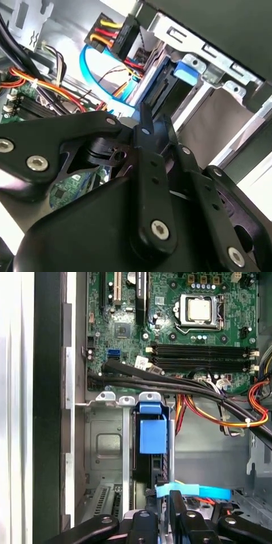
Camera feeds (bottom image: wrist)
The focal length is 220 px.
farther from camera: the disk at 153,433 or the spot at 1,503?
spot at 1,503
how about the spot at 82,450, is it farther than 200mm from the camera
Yep
For this image, determine the depth of the spot at 213,407. I need it in millimetres.
336
depth of the spot at 92,398
I need it in millimetres.
319
dist the disk at 153,433 to the spot at 213,407 (millimetres)?
193
Where along the depth axis is the spot at 58,495, counting from the camera (millimetres)?
159
the depth at the spot at 104,379 (millimetres)?
270
Distance from the spot at 58,495 to the spot at 1,503 (millimetres)?
237
